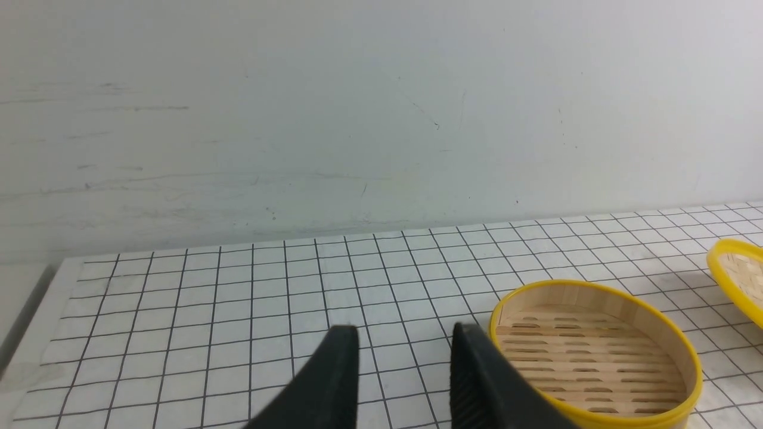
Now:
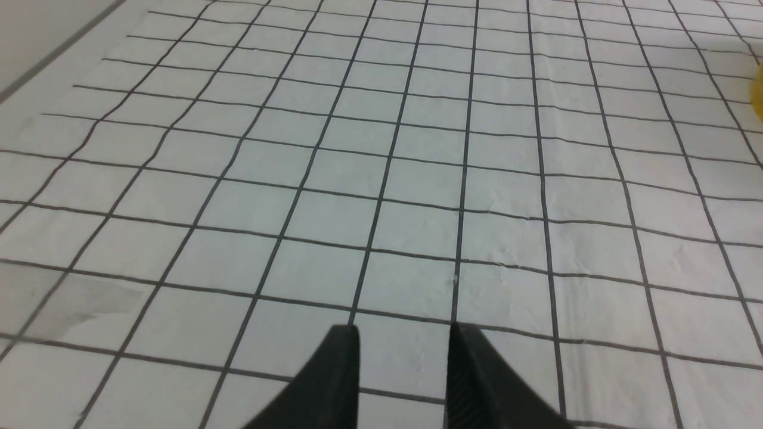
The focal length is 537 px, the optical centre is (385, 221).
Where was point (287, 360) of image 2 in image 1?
out of view
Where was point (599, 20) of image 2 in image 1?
[378, 324]
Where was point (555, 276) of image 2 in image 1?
out of view
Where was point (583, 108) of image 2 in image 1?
out of view
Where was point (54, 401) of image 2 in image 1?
out of view
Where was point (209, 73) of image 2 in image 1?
out of view
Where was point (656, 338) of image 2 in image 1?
out of view
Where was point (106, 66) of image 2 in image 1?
out of view
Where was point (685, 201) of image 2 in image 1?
out of view
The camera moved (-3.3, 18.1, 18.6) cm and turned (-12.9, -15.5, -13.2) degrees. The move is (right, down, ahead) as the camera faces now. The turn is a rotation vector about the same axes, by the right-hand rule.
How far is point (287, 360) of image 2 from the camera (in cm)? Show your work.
Same point in image 1: out of view, so can't triangulate
Estimated depth ≈ 24.1 cm
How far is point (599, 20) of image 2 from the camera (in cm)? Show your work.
Same point in image 1: (378, 324)
Lens distortion: small
With the camera's turn undone = (378, 324) rotated by (12.9, 15.5, 13.2) degrees = (515, 216)
Parallax in y = 216 - 20 = 196 px
Pixels from centre = 216 - 221 = -5 px
Depth = (focal length × move down - pixels from centre × move ahead) / parallax = (537 × 18.1 - (-5) × 18.6) / 196 = (9719.7 - (-93)) / 196 = 9812.7 / 196 = 50.1 cm
